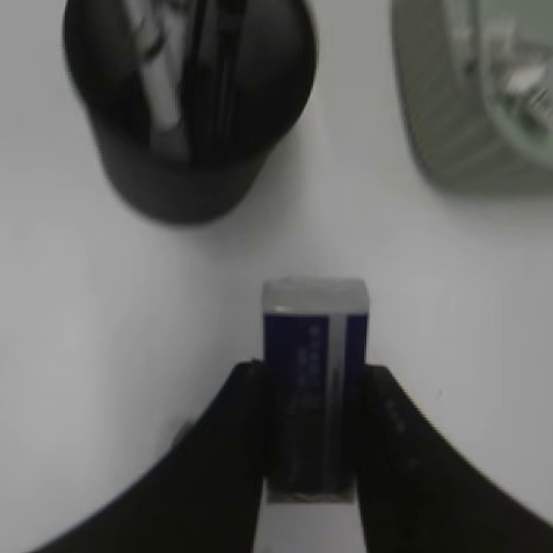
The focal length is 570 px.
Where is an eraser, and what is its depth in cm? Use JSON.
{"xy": [314, 386], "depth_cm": 11.5}
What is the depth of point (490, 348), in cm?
31.8
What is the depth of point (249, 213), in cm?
29.3
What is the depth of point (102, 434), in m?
0.263
